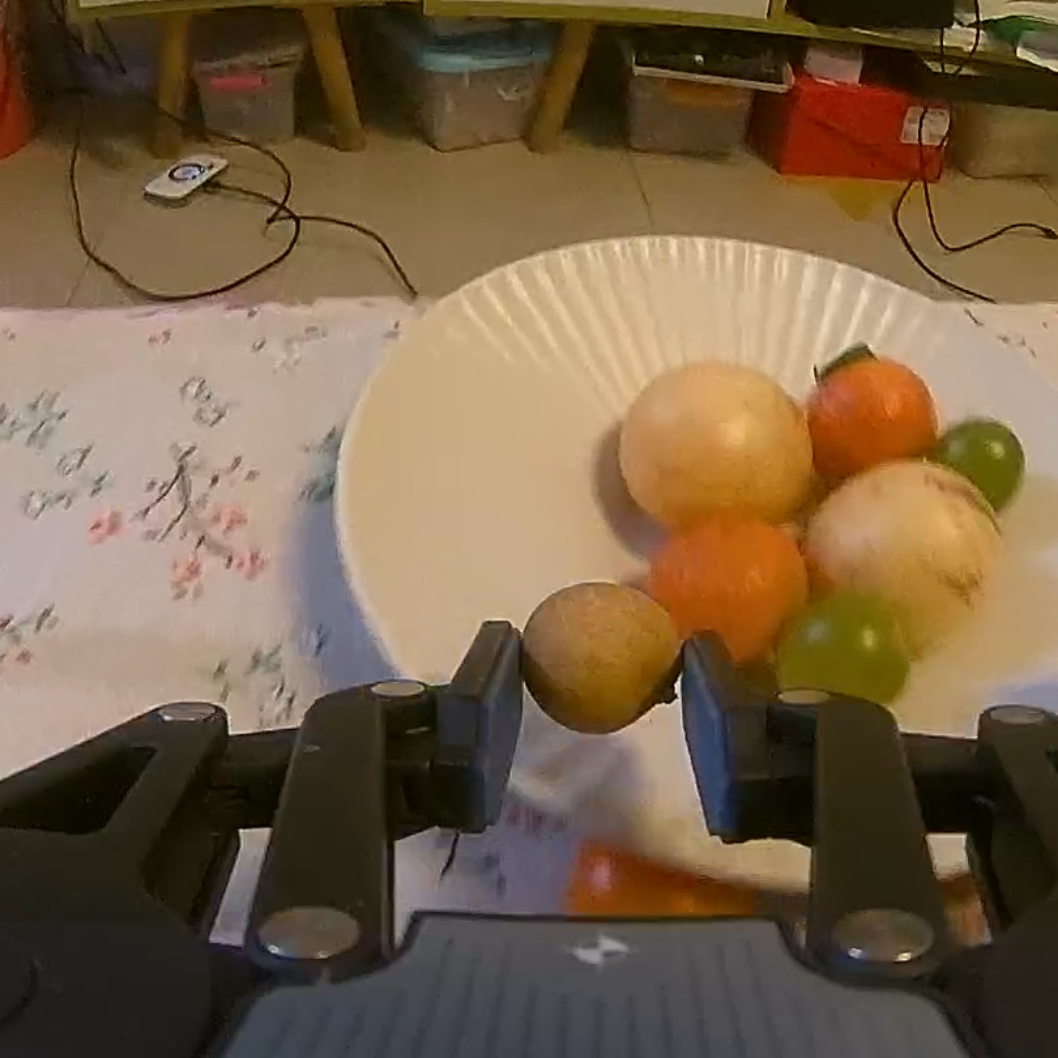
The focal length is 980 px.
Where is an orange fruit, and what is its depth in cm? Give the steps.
Position in the image: (733, 579)
Edge pixels: (671, 538), (787, 623)
Size in the image = √((787 - 671)² + (623 - 538)²) = 144 px
Actual size ≈ 3.3 cm
Distance = focal length · actual size / size in the image = 980 · 3.3 / 144 = 22.5 cm
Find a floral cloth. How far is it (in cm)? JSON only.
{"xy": [37, 525], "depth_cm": 23.6}
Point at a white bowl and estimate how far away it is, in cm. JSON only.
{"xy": [480, 483], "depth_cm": 24.0}
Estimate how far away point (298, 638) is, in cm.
22.3
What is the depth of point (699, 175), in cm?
110.6
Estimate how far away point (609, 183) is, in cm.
106.2
